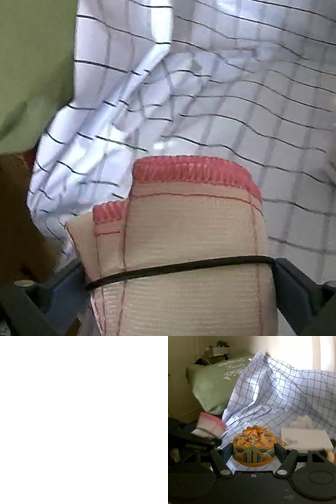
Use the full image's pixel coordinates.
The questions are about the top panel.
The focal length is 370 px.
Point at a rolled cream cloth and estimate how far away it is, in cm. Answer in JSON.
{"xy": [184, 252], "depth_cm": 12.1}
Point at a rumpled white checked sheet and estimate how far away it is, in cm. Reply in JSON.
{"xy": [278, 29], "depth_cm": 48.4}
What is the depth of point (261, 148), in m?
0.329
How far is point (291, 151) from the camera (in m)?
0.324
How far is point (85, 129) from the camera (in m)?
0.344
